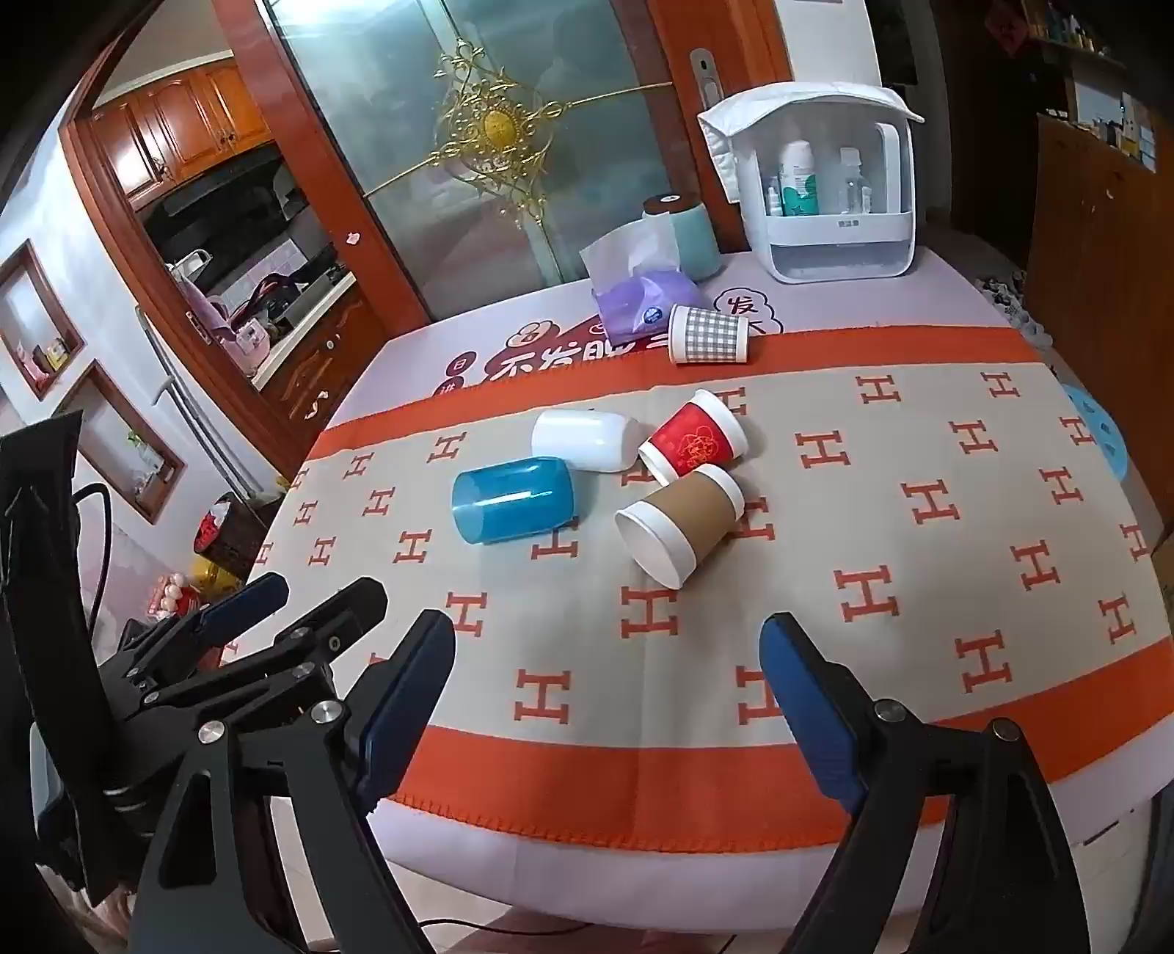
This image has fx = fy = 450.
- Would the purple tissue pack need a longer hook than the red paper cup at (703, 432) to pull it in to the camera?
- yes
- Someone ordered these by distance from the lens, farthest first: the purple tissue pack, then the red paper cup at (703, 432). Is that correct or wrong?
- correct
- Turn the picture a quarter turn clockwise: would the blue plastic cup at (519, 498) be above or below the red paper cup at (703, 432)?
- above
